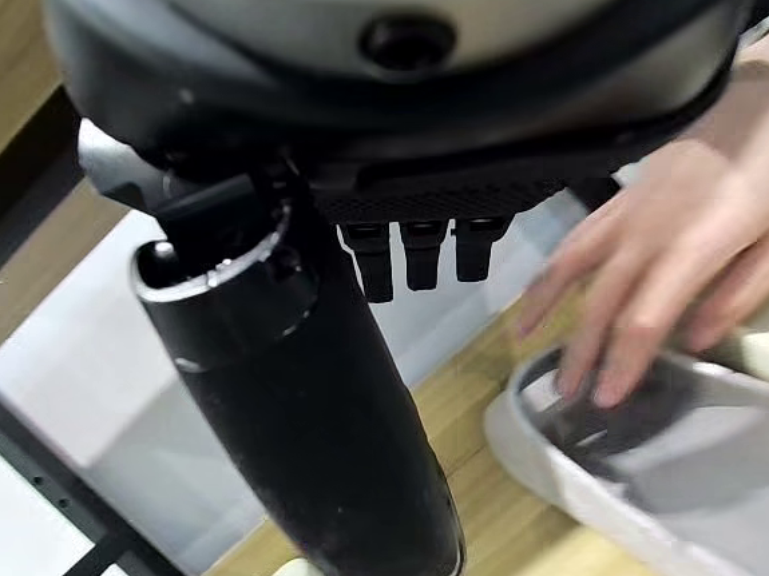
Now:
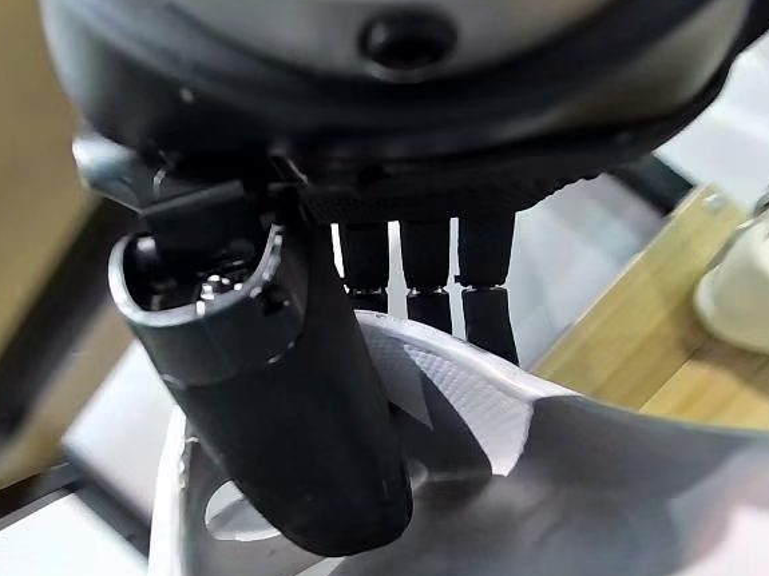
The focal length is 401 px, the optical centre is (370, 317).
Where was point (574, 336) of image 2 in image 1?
[505, 321]
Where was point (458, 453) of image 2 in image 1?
hidden
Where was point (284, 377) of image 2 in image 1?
on the gripper
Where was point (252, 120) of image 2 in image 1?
on the gripper
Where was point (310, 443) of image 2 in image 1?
on the gripper
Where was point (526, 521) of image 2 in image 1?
hidden
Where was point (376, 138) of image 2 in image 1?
on the gripper
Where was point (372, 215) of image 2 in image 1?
on the gripper
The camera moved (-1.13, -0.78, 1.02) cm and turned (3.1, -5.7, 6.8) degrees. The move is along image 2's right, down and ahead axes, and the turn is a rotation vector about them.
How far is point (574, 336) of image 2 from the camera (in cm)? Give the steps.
In image 1: (505, 321)
Lens distortion: small
Corrected for the turn = (505, 321) rotated by (-3.1, 5.7, -6.8) degrees = (552, 324)
Disparity in x = 552 - 574 = -22 px
Pixels from centre = 552 - 370 = 182 px
Depth = (focal length * move right - pixels from centre * move ahead) / disparity = (401 * (-1.13) - 182 * 1.02) / (-22) = (-453.13 - 185.64) / (-22) = -638.77 / (-22) = 29.0 cm
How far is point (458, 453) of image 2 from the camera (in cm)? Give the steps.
In image 1: hidden, so can't triangulate
Depth ≈ 11.1 cm
